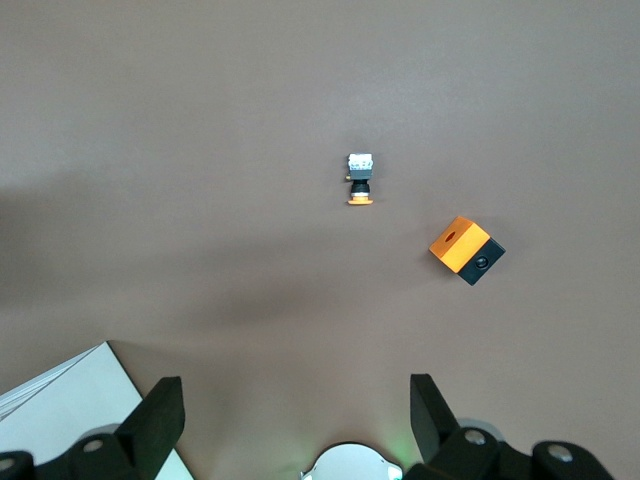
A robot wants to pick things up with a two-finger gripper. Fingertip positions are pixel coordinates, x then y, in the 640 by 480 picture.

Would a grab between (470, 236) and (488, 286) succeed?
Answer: No

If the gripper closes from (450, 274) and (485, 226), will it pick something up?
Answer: Yes

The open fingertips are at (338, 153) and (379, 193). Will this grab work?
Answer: Yes

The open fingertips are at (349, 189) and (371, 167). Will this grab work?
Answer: No

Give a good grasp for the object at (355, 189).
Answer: [[343, 179], [377, 179]]

